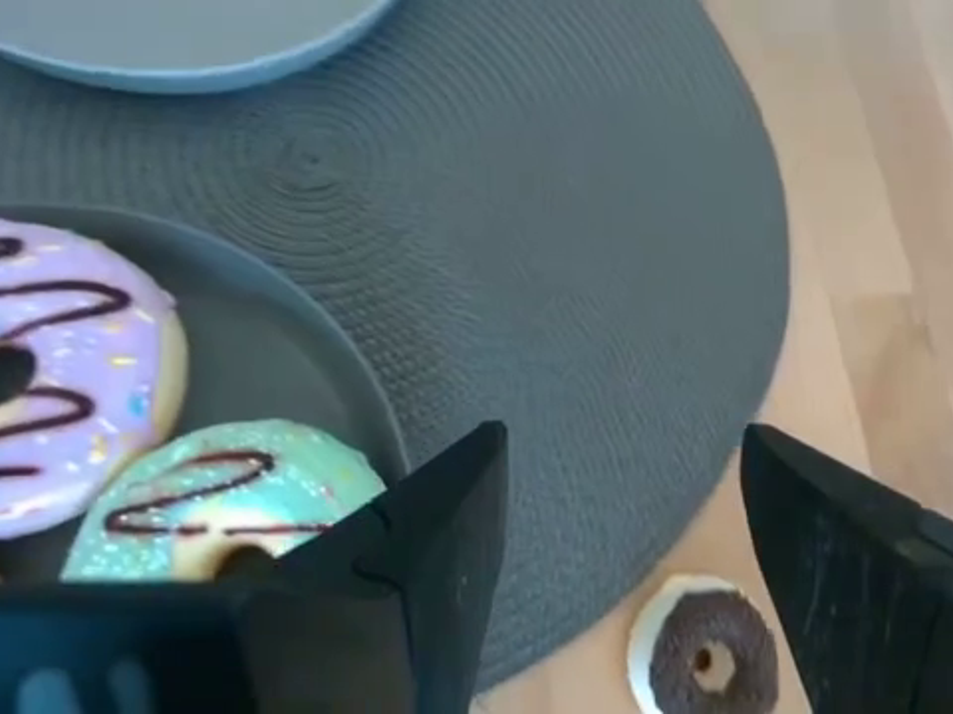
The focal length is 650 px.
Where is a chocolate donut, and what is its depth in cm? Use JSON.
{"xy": [701, 641], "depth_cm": 19.8}
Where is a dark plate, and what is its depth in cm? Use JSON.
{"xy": [278, 365], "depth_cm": 19.4}
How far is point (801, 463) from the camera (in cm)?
9.0
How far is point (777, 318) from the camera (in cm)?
25.7
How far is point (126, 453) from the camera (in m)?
0.16
